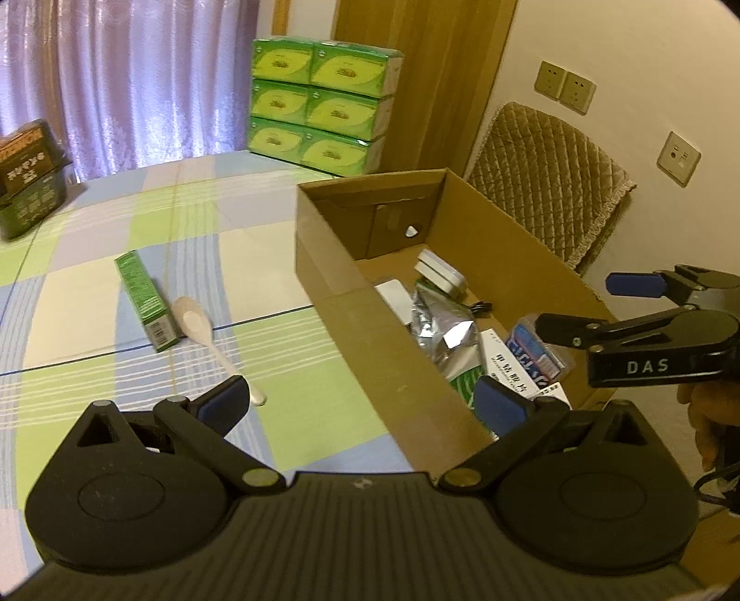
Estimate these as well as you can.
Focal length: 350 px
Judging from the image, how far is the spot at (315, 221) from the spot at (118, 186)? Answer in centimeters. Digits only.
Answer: 48.8
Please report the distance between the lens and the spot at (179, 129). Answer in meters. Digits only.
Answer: 1.216
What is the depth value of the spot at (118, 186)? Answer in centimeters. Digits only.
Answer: 51.6
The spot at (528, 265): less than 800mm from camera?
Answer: yes
